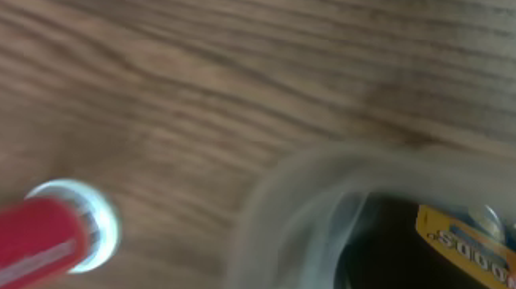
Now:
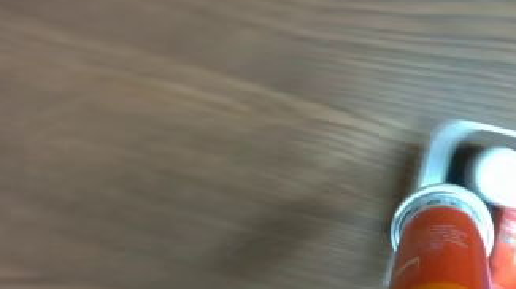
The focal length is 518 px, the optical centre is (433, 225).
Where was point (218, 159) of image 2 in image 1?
out of view
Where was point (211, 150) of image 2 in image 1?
out of view
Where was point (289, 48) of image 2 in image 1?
out of view
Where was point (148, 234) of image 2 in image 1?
out of view
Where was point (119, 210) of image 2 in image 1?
out of view
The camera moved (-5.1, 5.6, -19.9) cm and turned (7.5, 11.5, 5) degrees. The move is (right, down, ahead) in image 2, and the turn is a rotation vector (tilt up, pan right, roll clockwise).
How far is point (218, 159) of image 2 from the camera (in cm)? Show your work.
Same point in image 1: out of view, so can't triangulate
Depth ≈ 35.0 cm
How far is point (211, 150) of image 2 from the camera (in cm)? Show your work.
Same point in image 1: out of view, so can't triangulate
Depth ≈ 34.8 cm
